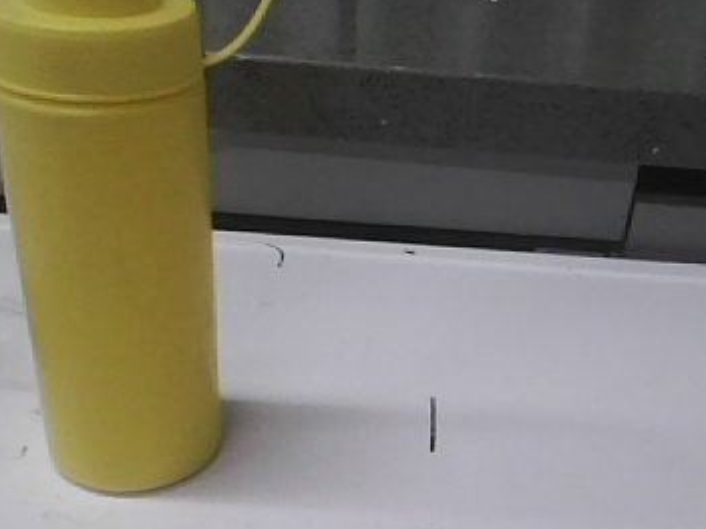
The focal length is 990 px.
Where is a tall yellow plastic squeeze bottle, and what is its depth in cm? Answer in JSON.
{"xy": [97, 95], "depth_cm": 27.2}
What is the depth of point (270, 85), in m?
0.491
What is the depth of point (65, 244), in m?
0.296
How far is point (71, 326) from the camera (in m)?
0.314
